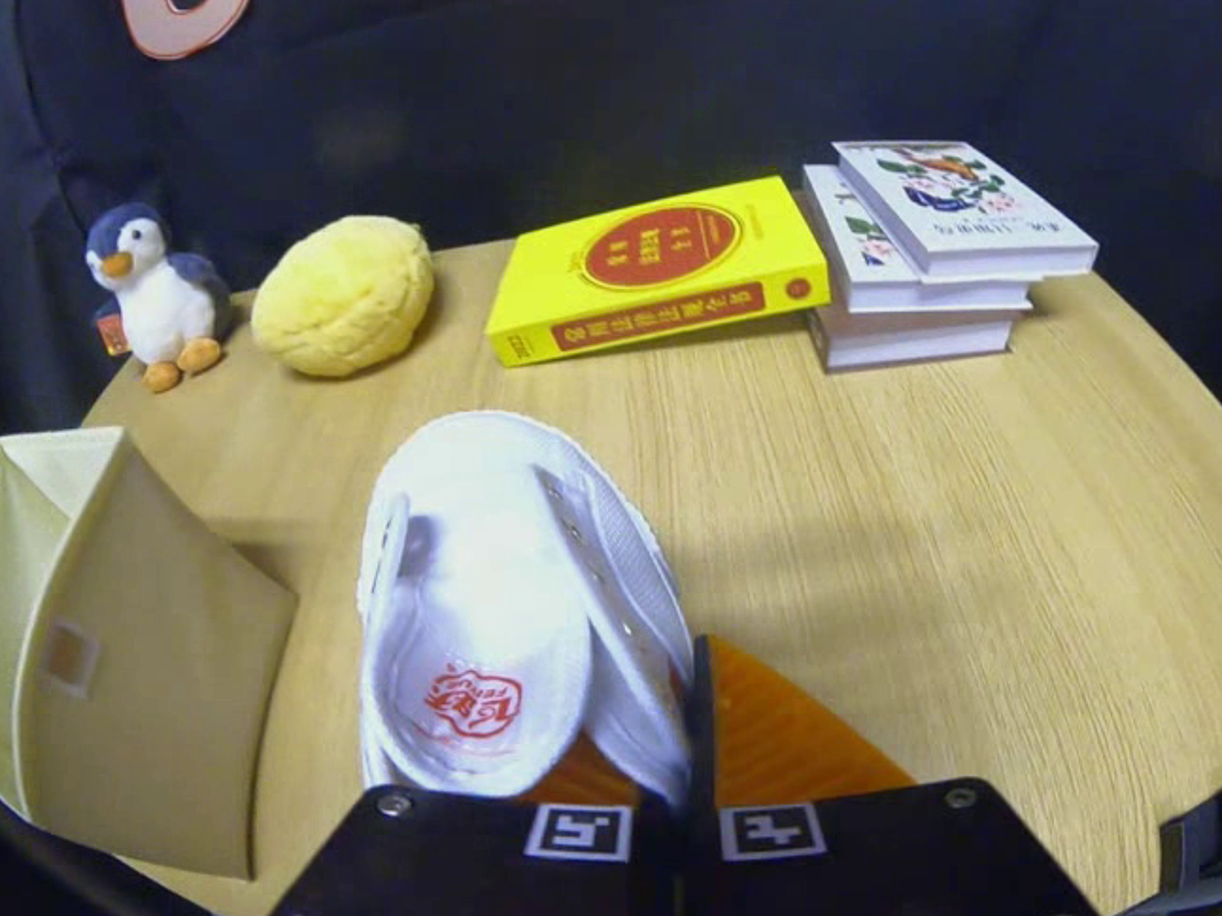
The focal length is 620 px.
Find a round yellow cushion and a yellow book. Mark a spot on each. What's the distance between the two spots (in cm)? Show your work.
Round yellow cushion: at (340, 303), depth: about 42.0 cm
Yellow book: at (677, 265), depth: about 44.3 cm
Gap in the image plane: about 25.8 cm
Depth gap = 44.3 - 42.0 = 2.3 cm
Distance = sqrt(gap in the image plane^2 + depth gap^2) = sqrt(25.8^2 + 2.3^2) = 25.9 cm
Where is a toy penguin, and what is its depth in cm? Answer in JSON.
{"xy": [172, 293], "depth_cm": 46.1}
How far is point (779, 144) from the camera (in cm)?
62.1
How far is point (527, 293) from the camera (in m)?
0.458
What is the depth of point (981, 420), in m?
0.371
